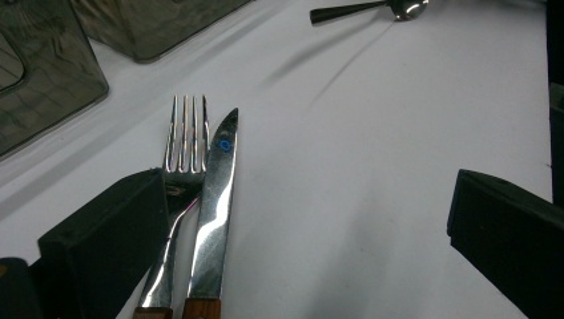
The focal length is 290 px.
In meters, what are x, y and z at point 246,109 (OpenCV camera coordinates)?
(-0.023, -0.032, 0.184)

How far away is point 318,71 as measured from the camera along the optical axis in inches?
8.52

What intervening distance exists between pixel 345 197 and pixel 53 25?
0.166m

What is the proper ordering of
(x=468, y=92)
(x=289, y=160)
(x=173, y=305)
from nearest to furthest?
(x=173, y=305), (x=289, y=160), (x=468, y=92)

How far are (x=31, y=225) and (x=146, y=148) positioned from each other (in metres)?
0.060

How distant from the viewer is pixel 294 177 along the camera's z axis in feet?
0.511

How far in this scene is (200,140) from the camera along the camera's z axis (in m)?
0.165

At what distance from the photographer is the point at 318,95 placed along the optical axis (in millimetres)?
199

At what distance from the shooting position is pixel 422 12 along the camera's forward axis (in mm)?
293

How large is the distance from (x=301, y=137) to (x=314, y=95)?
42 millimetres

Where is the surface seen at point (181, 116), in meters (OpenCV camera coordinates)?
(-0.061, -0.026, 0.175)

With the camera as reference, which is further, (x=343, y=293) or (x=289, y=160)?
(x=289, y=160)

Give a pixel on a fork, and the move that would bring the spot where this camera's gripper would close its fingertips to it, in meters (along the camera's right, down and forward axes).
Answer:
[185,142], offset (-0.064, -0.017, 0.049)

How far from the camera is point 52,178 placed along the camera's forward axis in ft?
0.466

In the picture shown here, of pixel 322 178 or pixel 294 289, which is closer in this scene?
pixel 294 289

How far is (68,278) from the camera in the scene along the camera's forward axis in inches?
1.98

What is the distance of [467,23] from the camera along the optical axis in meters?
0.288

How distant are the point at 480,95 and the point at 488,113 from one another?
0.021m

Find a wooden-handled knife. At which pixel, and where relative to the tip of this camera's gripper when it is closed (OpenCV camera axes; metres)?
(217, 200), offset (-0.040, 0.012, 0.025)
